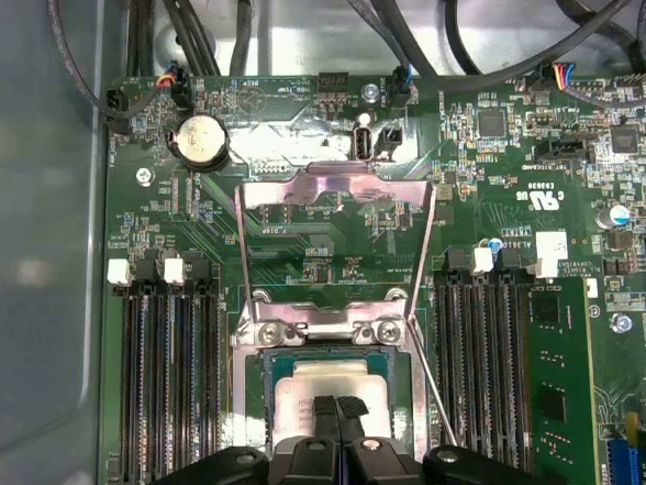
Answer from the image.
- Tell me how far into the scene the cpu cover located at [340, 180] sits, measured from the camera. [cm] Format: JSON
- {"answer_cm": 13.0}
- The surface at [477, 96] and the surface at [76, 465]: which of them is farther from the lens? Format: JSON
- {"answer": "surface at [477, 96]"}
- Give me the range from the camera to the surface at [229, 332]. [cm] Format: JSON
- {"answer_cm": 17.1}
